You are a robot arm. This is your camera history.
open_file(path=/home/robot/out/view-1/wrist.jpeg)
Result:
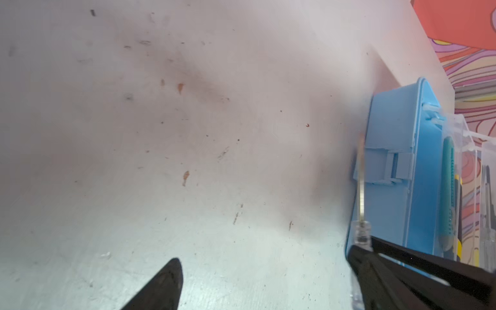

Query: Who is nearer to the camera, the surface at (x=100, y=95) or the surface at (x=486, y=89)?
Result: the surface at (x=100, y=95)
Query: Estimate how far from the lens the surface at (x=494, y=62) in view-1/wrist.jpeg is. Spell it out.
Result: twenty-two inches
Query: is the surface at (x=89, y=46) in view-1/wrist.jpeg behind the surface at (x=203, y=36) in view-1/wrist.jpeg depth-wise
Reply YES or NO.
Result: NO
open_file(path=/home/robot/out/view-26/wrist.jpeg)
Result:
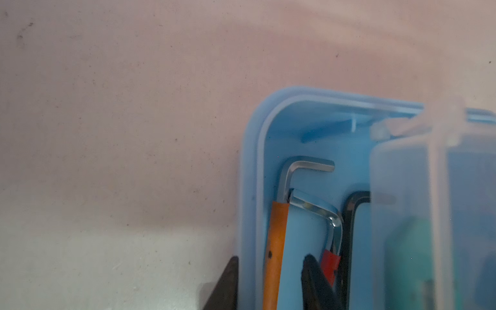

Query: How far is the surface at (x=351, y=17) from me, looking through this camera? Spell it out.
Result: seven inches
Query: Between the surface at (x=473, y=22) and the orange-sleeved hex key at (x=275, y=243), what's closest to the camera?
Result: the orange-sleeved hex key at (x=275, y=243)
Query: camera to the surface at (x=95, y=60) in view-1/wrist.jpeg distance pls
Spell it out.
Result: six inches
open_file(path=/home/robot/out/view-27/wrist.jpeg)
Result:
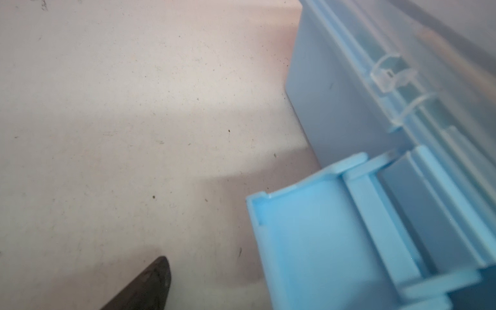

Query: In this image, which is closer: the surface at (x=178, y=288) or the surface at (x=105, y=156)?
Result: the surface at (x=178, y=288)
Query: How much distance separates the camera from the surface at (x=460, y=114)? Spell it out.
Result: two inches
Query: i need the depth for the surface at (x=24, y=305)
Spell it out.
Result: four inches
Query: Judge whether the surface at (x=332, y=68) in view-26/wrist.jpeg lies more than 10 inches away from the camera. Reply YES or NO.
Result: NO
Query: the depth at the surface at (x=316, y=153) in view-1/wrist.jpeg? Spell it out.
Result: ten inches
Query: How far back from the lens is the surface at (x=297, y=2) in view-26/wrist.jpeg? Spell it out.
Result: six inches
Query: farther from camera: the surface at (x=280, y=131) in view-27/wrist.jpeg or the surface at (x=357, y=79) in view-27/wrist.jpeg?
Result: the surface at (x=280, y=131) in view-27/wrist.jpeg
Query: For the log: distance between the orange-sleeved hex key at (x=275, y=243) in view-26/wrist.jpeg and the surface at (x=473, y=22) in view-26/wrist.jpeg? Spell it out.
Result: eleven inches
